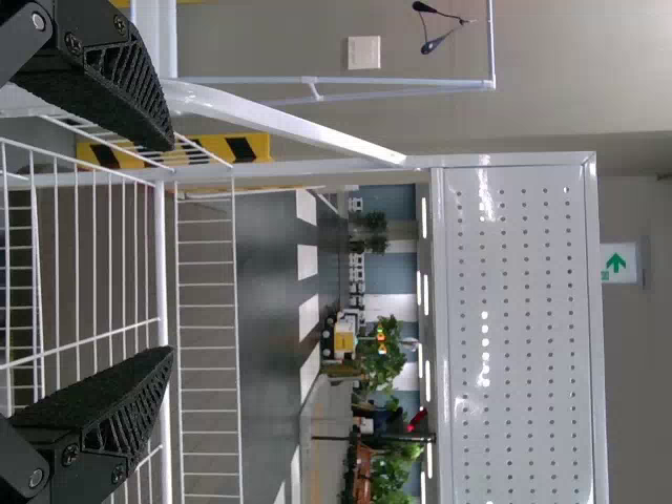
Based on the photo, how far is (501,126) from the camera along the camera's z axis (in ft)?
4.760

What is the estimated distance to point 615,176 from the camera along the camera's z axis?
2.178 meters

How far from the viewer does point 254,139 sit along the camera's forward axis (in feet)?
5.087

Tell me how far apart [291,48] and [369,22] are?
0.995 ft

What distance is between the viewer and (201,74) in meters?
1.601

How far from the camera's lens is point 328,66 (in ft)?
5.025

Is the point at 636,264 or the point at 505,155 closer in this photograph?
the point at 505,155

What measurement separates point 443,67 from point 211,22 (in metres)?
0.906

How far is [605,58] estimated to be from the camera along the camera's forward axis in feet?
4.611

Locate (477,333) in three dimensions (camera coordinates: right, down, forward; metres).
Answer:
(0.167, 0.101, 0.485)

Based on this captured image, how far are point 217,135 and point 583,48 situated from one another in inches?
52.62

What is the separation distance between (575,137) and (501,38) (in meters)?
0.438

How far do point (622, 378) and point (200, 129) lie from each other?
2505 millimetres

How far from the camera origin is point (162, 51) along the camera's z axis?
143.3 cm

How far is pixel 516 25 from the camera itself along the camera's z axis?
1.442 m

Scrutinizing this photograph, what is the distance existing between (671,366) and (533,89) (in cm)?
180.3

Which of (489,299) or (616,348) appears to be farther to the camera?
(616,348)

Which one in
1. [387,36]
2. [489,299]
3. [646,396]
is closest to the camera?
[489,299]

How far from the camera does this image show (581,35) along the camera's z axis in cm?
141.5

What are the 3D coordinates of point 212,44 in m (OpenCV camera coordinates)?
(-0.476, -0.791, 1.592)

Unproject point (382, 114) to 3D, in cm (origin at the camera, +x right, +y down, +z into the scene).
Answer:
(17.3, -48.5, 150.1)

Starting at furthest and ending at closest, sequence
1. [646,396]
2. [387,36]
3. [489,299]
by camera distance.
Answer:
[646,396] → [387,36] → [489,299]

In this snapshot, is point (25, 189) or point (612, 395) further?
point (612, 395)
